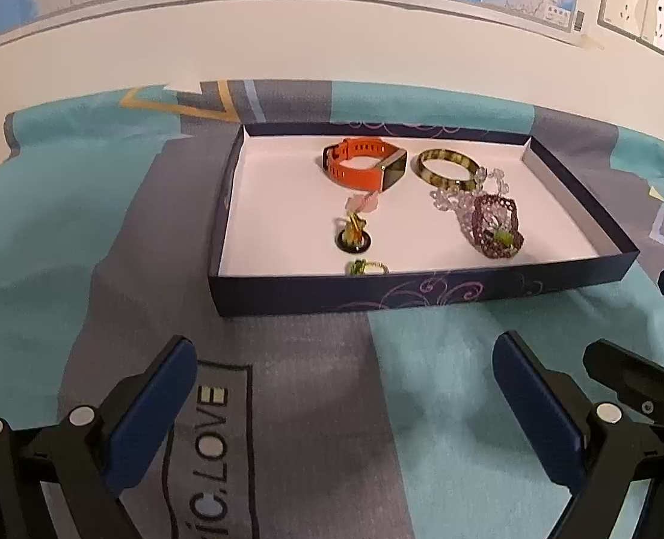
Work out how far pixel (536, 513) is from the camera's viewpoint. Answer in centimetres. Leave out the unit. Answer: 12.3
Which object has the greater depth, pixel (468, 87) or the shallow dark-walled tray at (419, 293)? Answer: pixel (468, 87)
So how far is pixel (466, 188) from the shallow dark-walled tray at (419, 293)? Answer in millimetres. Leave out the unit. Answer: 139
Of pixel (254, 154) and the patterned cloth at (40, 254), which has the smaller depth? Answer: patterned cloth at (40, 254)
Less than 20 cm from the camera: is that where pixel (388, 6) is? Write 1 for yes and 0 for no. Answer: 0
